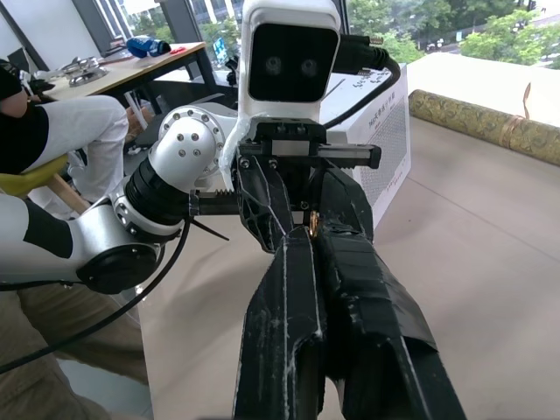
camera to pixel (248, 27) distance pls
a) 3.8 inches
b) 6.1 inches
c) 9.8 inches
b)
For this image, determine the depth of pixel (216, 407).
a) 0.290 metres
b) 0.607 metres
a)
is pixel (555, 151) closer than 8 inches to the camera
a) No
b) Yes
a)
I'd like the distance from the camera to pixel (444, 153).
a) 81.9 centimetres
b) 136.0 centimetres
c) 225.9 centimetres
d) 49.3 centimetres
d)
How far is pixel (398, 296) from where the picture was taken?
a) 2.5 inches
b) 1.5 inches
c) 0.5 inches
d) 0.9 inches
a)
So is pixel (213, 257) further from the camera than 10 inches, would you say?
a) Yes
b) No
a)
